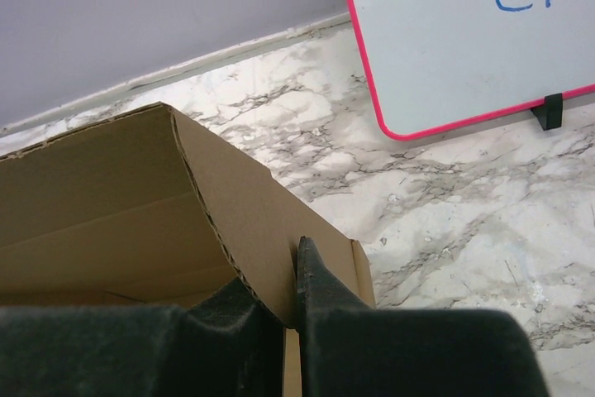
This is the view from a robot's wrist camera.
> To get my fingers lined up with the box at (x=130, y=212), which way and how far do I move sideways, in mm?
left: 73 millimetres
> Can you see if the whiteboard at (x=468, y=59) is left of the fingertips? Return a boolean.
false
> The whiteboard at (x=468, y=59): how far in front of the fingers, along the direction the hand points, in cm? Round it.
22 centimetres
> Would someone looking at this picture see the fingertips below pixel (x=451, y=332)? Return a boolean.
false
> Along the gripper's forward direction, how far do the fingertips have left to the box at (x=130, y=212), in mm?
16 millimetres
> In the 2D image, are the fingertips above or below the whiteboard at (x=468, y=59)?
below
